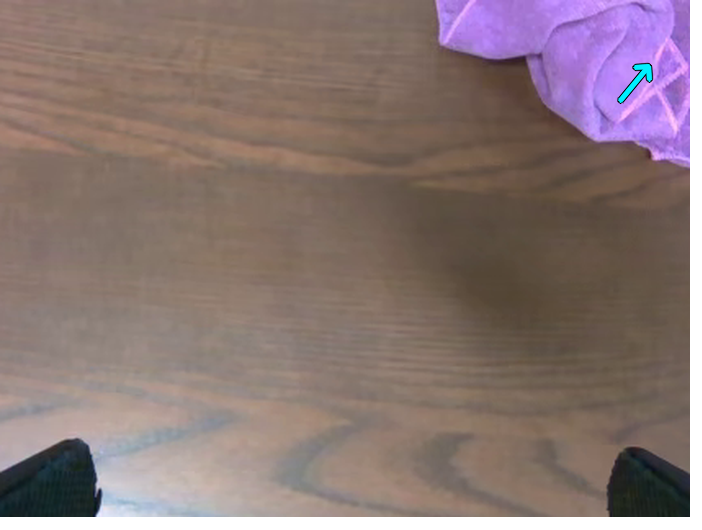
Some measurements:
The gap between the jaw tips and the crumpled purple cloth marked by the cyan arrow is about 0.43m.
